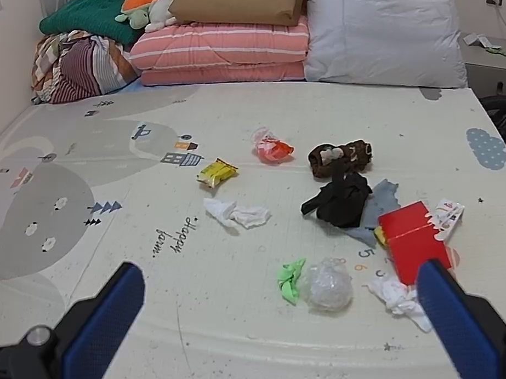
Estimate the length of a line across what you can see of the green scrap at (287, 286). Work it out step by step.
Real size ≈ 6.1 cm
Edges: (285, 300), (292, 262)
Size in the image = √((292 - 285)² + (300 - 262)²) = 39 px
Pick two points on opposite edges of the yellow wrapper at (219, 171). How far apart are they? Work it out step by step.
Real size ≈ 7.5 cm
Edges: (201, 184), (231, 164)
Size in the image = √((231 - 201)² + (184 - 164)²) = 36 px
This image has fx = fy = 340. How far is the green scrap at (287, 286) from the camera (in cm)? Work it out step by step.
Distance = focal length × real size / size in the image = 340 × 6.1 / 39 = 53.2 cm
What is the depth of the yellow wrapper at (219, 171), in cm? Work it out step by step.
Distance = focal length × real size / size in the image = 340 × 7.5 / 36 = 70.8 cm
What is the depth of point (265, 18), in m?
0.92
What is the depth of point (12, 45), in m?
1.03
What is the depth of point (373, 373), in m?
0.39
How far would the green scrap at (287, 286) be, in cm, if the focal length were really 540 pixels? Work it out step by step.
Distance = focal length × real size / size in the image = 540 × 6.1 / 39 = 84.5 cm
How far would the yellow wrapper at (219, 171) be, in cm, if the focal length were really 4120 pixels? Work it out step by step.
Distance = focal length × real size / size in the image = 4120 × 7.5 / 36 = 858.3 cm
